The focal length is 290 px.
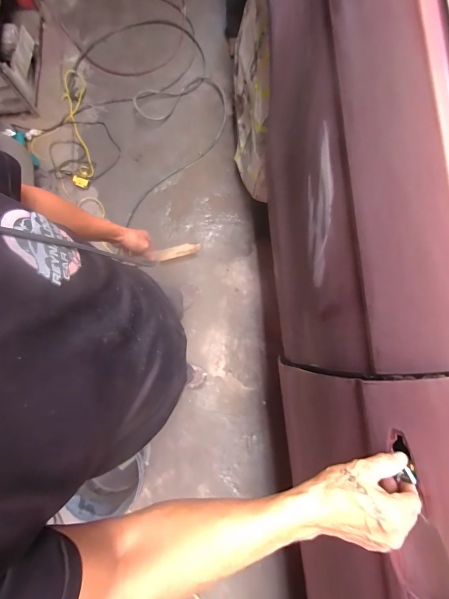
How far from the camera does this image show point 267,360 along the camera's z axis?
136.7cm

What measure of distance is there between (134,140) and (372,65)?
1.359 metres

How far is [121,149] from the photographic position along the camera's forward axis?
1497mm

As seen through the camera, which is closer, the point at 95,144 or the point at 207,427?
the point at 207,427

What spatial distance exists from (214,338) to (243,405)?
32.1cm

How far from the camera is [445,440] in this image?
37.9 cm

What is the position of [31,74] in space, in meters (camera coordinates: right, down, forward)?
(-1.074, -1.248, 1.450)

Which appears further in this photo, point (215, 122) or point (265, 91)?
point (215, 122)

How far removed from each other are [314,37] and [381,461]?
0.759 metres

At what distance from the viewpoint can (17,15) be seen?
1415 mm

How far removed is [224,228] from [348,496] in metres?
1.263

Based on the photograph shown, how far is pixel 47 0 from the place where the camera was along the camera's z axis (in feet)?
5.077

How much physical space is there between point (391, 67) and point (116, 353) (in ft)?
1.783

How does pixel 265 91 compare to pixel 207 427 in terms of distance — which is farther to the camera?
pixel 207 427

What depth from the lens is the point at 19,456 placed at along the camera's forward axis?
19.5 centimetres

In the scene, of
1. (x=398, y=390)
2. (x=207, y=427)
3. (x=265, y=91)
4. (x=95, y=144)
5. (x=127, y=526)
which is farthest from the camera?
(x=95, y=144)

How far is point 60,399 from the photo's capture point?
0.226 m

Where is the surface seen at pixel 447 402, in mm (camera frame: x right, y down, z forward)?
(253, 115, 371)

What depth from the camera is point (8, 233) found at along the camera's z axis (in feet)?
0.731

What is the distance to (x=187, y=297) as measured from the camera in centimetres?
140.6

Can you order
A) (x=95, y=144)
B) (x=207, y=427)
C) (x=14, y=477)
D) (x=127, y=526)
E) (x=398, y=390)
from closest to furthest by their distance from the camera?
(x=14, y=477) → (x=127, y=526) → (x=398, y=390) → (x=207, y=427) → (x=95, y=144)

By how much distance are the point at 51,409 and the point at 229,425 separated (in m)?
1.241

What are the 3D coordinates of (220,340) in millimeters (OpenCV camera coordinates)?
(-37, 180, 1409)
